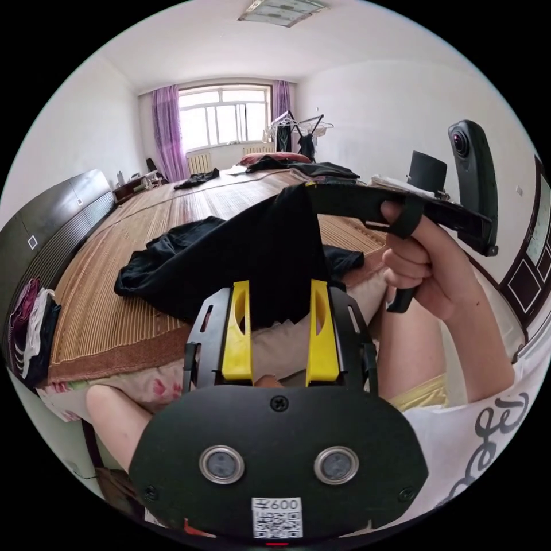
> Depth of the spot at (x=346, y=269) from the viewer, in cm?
43.2 cm from the camera.
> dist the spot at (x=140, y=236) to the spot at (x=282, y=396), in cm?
roughly 95.7 cm
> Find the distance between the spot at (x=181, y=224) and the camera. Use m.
It's about 0.681 m away.
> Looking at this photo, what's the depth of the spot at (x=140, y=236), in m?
0.631 m, roughly.
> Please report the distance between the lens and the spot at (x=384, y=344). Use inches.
Its depth is about 14.6 in.
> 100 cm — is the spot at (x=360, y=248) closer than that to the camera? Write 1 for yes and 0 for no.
1
